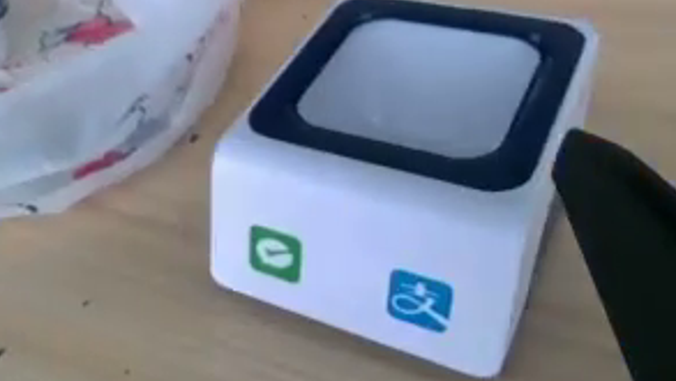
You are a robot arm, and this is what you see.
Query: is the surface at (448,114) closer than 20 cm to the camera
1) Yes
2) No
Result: 2) No
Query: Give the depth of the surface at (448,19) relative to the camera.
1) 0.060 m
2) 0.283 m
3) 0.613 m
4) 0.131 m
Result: 2) 0.283 m
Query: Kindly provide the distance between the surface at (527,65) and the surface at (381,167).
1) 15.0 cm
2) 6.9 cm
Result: 2) 6.9 cm
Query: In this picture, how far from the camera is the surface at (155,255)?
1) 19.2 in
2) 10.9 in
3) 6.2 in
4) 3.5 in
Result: 2) 10.9 in
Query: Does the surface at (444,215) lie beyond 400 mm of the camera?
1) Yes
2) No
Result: 2) No
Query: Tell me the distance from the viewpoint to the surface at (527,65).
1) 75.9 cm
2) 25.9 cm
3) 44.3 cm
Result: 2) 25.9 cm
